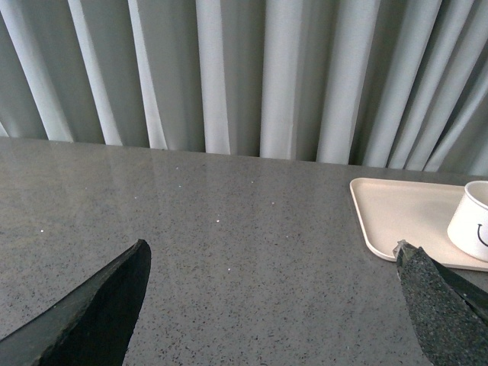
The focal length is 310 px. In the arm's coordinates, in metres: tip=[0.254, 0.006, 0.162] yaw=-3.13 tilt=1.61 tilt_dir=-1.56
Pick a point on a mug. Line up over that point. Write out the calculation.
Mug: pixel (468, 226)
Spot straight below the gripper: below the picture
Offset right in the picture ≈ 0.298 m
Offset up in the picture ≈ 0.251 m
Picture right, in the arm's axes = (cos(yaw), sin(yaw)) = (cos(-3.13), sin(-3.13)) = (-1.000, -0.012)
Picture up, in the arm's axes = (-sin(yaw), cos(yaw)) = (0.012, -1.000)
Move = offset right × picture right + offset up × picture up = 0.298 × (-1.000, -0.012) + 0.251 × (0.012, -1.000) = (-0.295, -0.255) m
New position = tip + move = (0.254, 0.006) + (-0.295, -0.255) = (-0.041, -0.249) m
Distance to move = √((-0.295)² + (-0.255)²) = 0.390 m
Lined up to begin with (within 0.02 m)? 0.390 ≥ 0.02, so no
